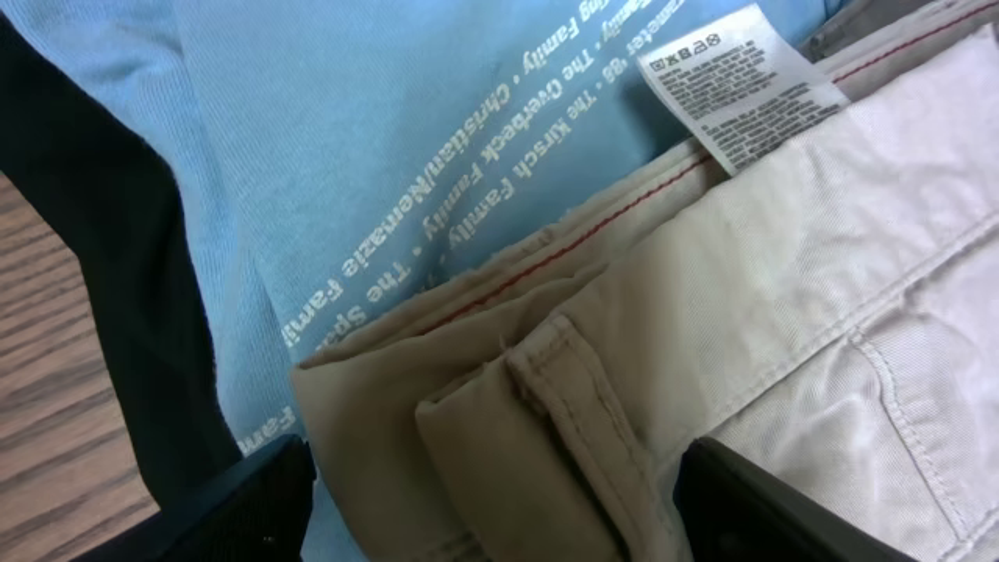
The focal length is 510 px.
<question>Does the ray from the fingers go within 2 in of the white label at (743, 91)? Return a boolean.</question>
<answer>false</answer>
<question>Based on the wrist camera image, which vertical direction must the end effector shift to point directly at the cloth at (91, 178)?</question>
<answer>up</answer>
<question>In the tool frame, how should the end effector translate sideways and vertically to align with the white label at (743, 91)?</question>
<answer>right 2.2 in / up 2.5 in</answer>
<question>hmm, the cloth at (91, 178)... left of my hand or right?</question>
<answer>left</answer>
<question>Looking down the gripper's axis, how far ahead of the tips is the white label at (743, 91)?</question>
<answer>~2.0 in</answer>
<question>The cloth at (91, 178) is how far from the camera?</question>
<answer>~4.9 in</answer>
